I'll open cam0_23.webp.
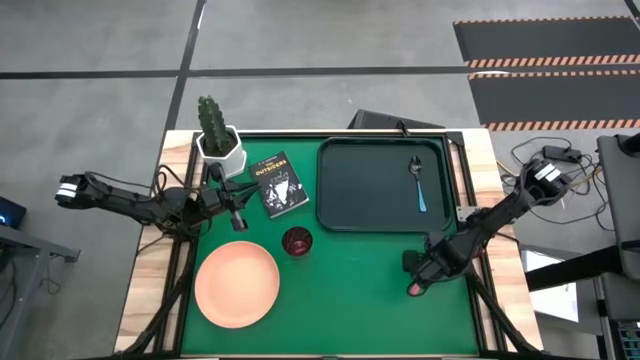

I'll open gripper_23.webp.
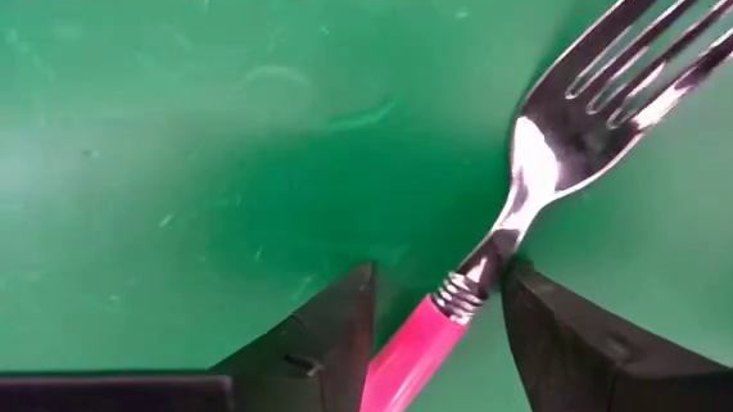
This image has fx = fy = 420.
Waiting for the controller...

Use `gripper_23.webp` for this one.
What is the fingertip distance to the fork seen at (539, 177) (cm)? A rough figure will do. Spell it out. four centimetres
